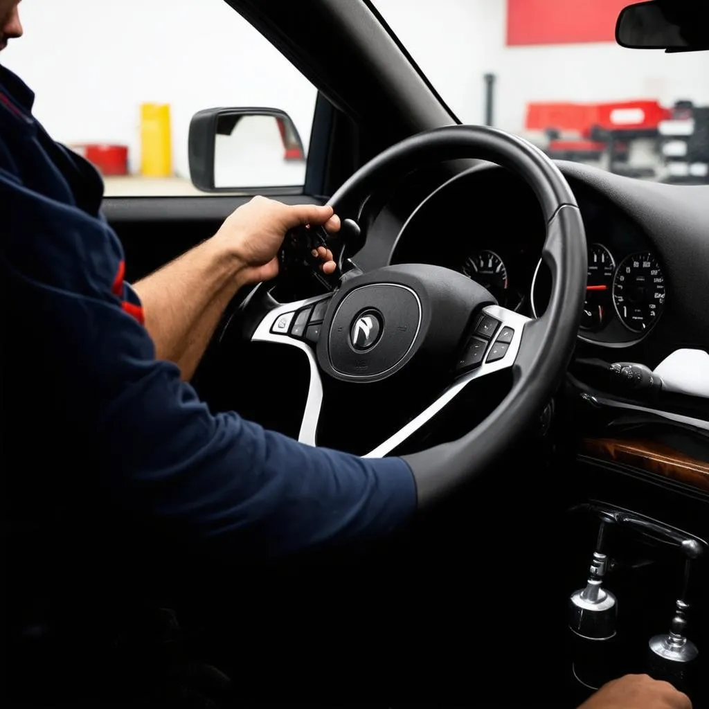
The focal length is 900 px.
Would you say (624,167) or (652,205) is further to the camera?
(624,167)

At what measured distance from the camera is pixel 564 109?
14945 mm

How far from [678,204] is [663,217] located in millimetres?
59

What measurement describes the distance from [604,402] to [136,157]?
3292mm

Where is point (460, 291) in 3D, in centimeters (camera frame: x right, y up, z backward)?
(14, 8, -120)

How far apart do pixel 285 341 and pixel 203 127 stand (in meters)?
0.95

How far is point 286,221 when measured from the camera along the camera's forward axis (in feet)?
4.25

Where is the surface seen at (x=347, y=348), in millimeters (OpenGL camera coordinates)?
(-9, 8, -1226)

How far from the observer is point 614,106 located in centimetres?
1438

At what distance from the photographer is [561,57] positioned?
50.0 ft

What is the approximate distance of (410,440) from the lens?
112 cm

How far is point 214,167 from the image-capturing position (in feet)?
6.96

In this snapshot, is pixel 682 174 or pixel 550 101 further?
pixel 550 101

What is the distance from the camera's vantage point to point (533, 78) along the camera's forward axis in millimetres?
15469

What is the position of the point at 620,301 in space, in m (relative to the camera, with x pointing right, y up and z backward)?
(0.46, 0.09, -1.55)

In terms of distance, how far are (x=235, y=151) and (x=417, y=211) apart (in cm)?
74

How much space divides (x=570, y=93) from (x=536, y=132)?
1.52 m

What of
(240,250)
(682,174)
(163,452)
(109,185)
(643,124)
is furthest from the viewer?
(643,124)

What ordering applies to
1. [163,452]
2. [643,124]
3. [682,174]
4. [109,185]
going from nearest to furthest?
[163,452] < [109,185] < [682,174] < [643,124]

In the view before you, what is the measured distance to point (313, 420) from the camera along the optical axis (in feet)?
4.06

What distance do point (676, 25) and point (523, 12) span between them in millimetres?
13846

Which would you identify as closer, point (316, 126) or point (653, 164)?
point (316, 126)

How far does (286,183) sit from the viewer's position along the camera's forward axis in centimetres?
231
